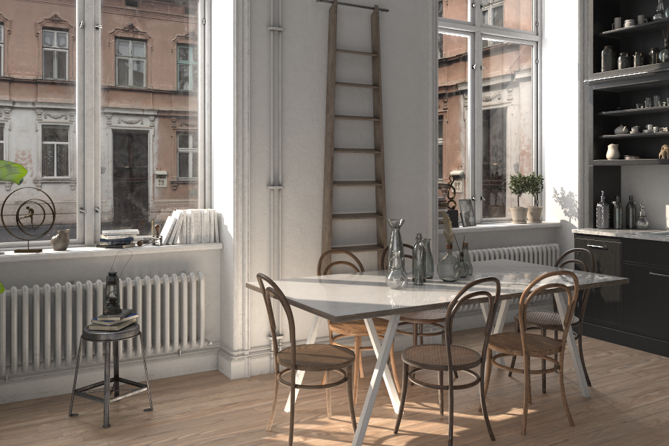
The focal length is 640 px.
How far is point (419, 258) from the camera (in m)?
3.995
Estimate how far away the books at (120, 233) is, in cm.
451.8
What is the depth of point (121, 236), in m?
4.481
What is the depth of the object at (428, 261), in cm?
415.8
